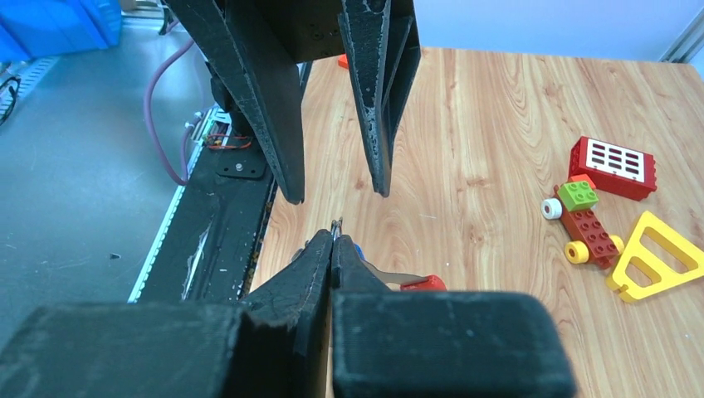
How far is the spot at column 663, row 343 from where the picture was taken, in meters?
The estimated depth of the spot at column 663, row 343 from the camera is 0.392 m.
How far away does the spot at column 58, row 258 sit from the point where this was shot, in meters?
Looking through the camera, the spot at column 58, row 258 is about 0.448 m away.
Need depth of the spot at column 472, row 80 from the camera. Measure in meters.
Relative to the camera, the spot at column 472, row 80 sits at a depth of 0.639 m.
Determine whether the spot at column 283, row 91 or the spot at column 408, row 155 is closer to the camera.
Comparing the spot at column 283, row 91 and the spot at column 408, row 155, the smaller distance from the camera belongs to the spot at column 283, row 91.
Could you estimate how far the spot at column 68, row 254 is from the camera, in meters?
The image puts the spot at column 68, row 254 at a depth of 0.451 m.
distance from camera to the spot at column 306, row 25, in meters?
The spot at column 306, row 25 is at a depth of 0.165 m.
